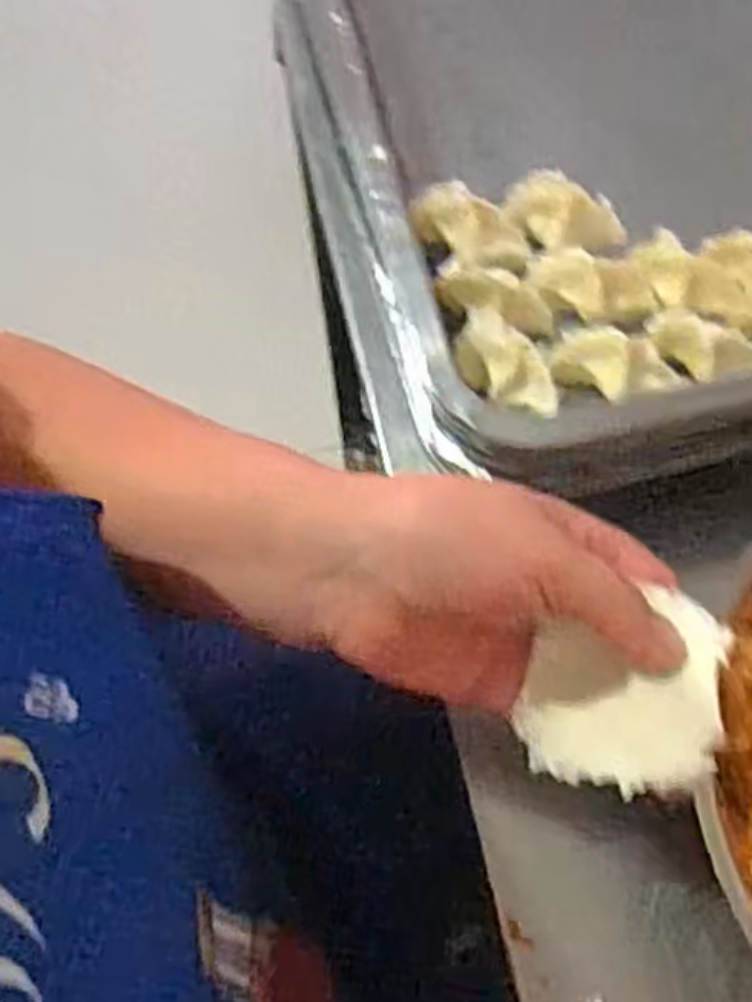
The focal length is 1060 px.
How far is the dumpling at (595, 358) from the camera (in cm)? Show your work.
Endpoints: (551, 363), (631, 363)
Physical size ≈ 3.2 cm
Apparent size = 631 − 551 = 80 px
Depth = focal length × physical size ÷ apparent size = 1060 × 3.2 ÷ 80 = 42.4 cm
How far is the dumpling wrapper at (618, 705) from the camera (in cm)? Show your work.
Endpoints: (509, 718), (722, 718)
Physical size ≈ 7.4 cm
Apparent size = 722 − 509 = 213 px
Depth = focal length × physical size ÷ apparent size = 1060 × 7.4 ÷ 213 = 36.8 cm
